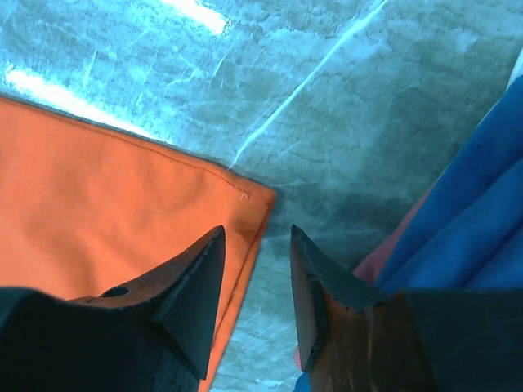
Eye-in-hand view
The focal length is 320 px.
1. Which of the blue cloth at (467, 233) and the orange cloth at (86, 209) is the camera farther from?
orange cloth
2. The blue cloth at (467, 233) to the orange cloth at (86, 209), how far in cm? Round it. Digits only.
17
